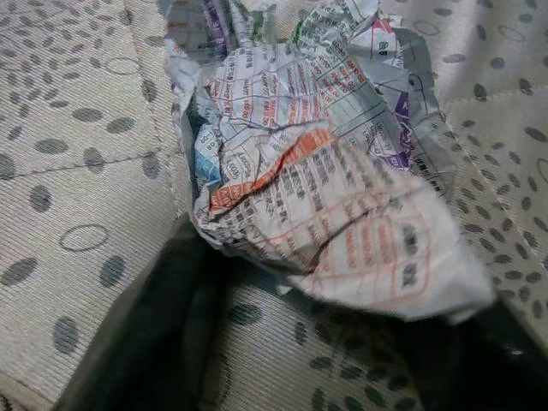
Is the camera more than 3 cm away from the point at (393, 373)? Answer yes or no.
Yes
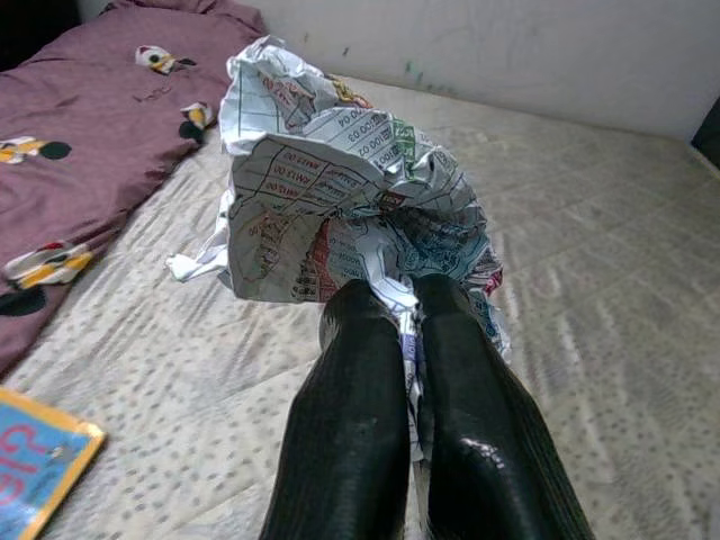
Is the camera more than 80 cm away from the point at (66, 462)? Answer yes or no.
No
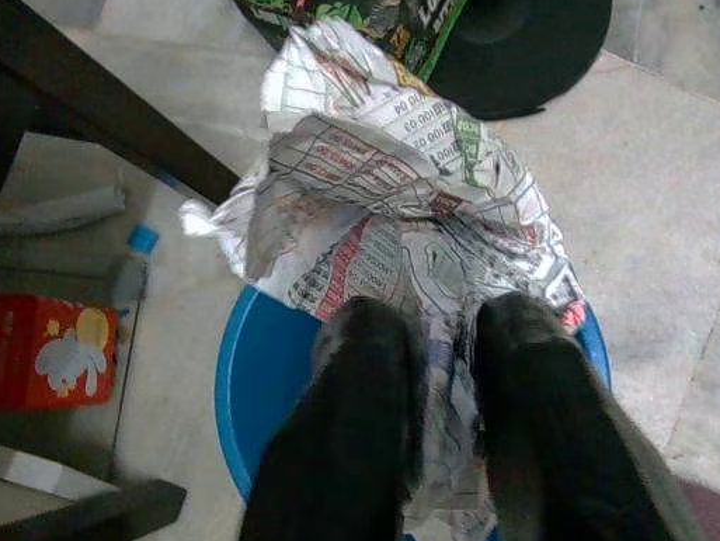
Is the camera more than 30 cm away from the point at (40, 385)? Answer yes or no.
Yes
